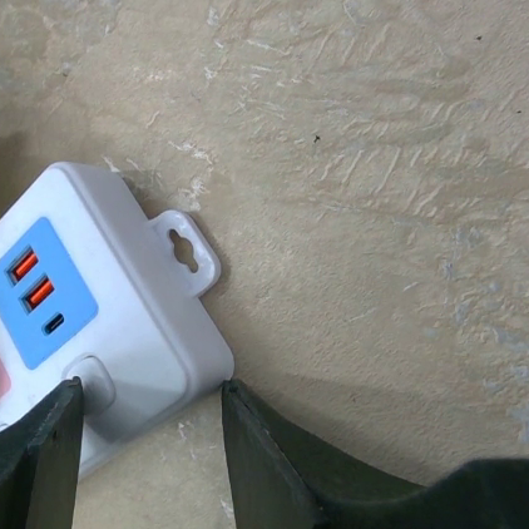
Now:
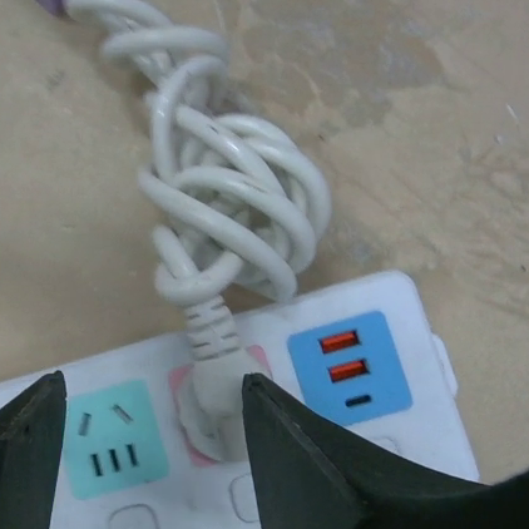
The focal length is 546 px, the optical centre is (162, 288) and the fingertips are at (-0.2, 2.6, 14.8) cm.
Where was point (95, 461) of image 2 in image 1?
out of view
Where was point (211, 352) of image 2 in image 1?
out of view
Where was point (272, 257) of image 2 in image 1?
out of view
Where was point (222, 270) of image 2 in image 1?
out of view
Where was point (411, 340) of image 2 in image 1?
[78, 236]
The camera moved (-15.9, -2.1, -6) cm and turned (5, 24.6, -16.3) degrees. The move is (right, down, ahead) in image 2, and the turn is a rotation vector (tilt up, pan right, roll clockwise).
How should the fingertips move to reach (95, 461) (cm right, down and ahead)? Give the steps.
In image 1: out of view, so can't triangulate
Depth by eye: about 18.3 cm
Right of the camera = (x - centre x) * depth / focal length = (95 - 162) * 18.3 / 546 = -2.2 cm
Down from the camera = (y - centre y) * depth / focal length = (461 - 288) * 18.3 / 546 = 5.8 cm
From the fingertips = (right, down, depth) - fingertips = (-2.2, 5.8, 18.3) - (-0.2, 2.6, 14.8) = (-2.0, 3.2, 3.5) cm
If I closed now, would that point be between the fingertips? no
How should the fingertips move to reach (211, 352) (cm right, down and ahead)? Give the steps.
In image 1: out of view, so can't triangulate
Depth by eye: about 15.6 cm
Right of the camera = (x - centre x) * depth / focal length = (211 - 162) * 15.6 / 546 = 1.4 cm
Down from the camera = (y - centre y) * depth / focal length = (352 - 288) * 15.6 / 546 = 1.8 cm
From the fingertips = (right, down, depth) - fingertips = (1.4, 1.8, 15.6) - (-0.2, 2.6, 14.8) = (1.6, -0.8, 0.8) cm
If I closed now, would that point be between the fingertips? maybe
